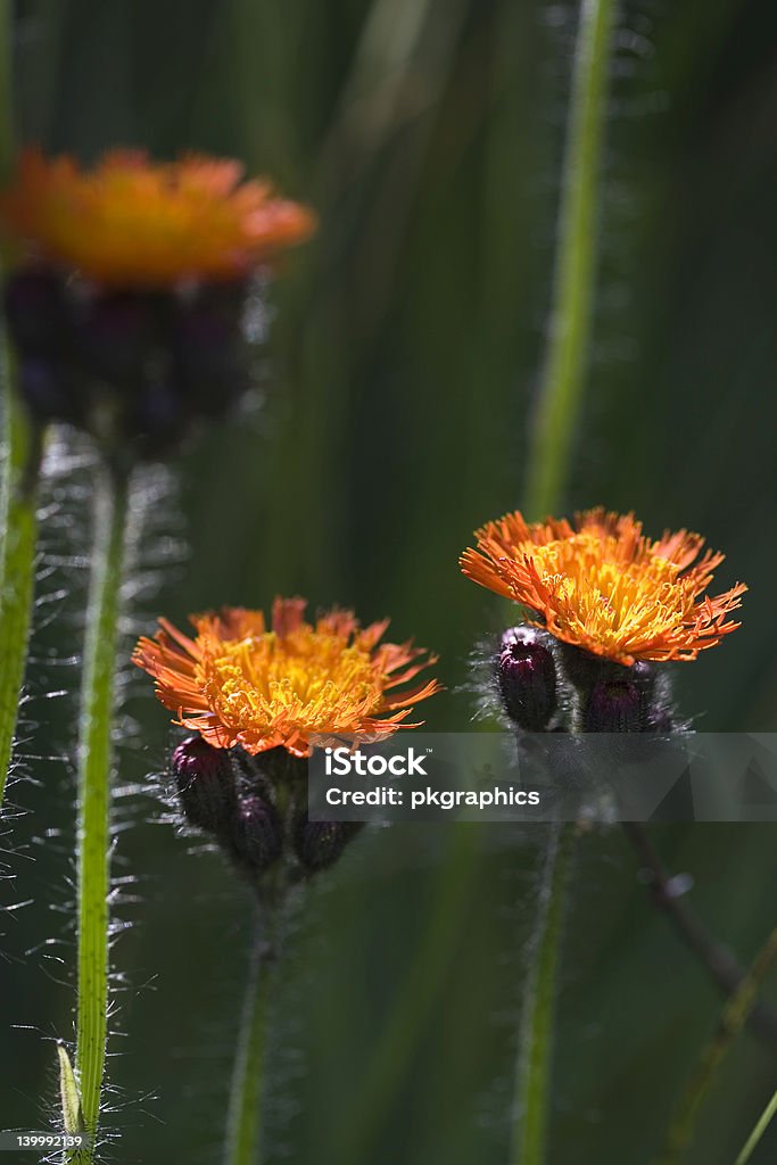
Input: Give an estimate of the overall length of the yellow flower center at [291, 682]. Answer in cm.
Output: 1.2
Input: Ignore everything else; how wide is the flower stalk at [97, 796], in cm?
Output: 0.2
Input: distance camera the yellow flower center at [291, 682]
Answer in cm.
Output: 14.4
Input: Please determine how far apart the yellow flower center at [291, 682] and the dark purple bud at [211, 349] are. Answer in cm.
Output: 2.3
